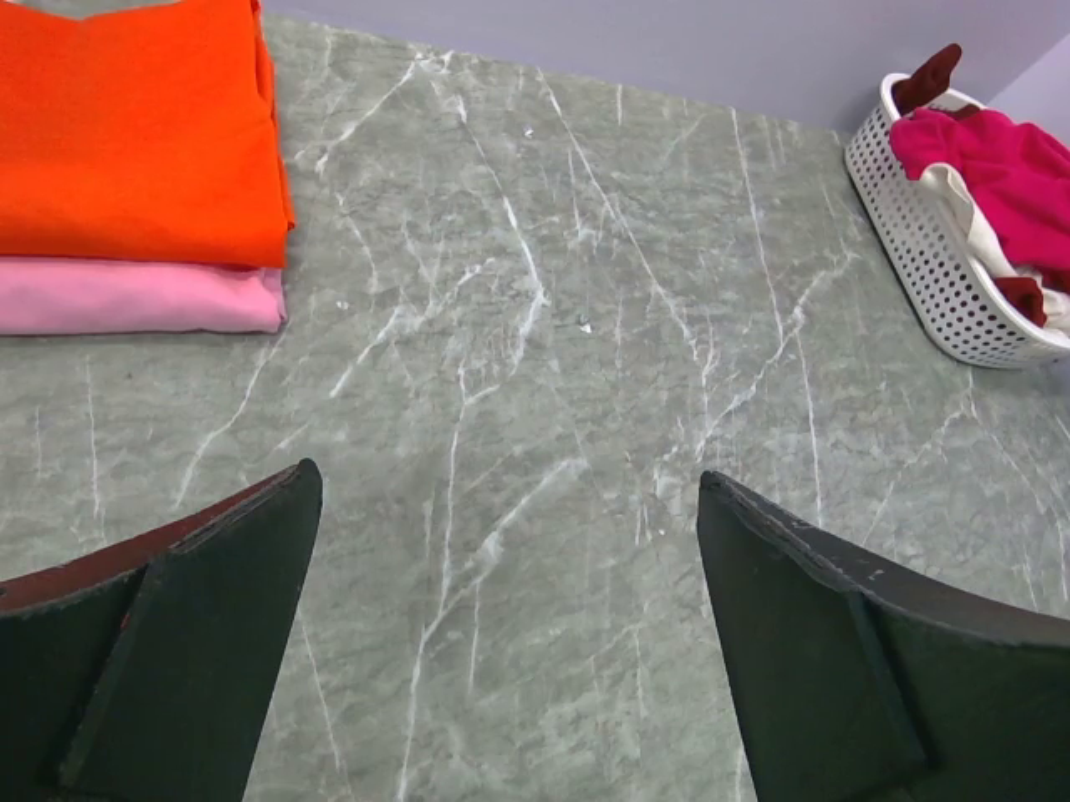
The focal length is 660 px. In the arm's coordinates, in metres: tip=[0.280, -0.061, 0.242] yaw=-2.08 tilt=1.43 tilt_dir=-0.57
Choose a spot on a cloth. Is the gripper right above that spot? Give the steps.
Cloth: pixel (50, 296)
Spot straight below the gripper: (353, 649)
Offset right in the picture ≈ -0.176 m
Offset up in the picture ≈ 0.148 m
Picture right, in the arm's axes = (cos(yaw), sin(yaw)) = (cos(-2.08), sin(-2.08)) = (-0.487, -0.873)
Picture up, in the arm's axes = (-sin(yaw), cos(yaw)) = (0.873, -0.487)
Move = offset right * picture right + offset up * picture up = -0.176 * (-0.487, -0.873) + 0.148 * (0.873, -0.487) = (0.215, 0.082) m
Target = tip + move = (0.280, -0.061) + (0.215, 0.082) = (0.495, 0.021) m
Distance to move = sqrt(0.215^2 + 0.082^2) = 0.230 m
Lined up (within 0.02 m)? 0.230 >= 0.02, so no
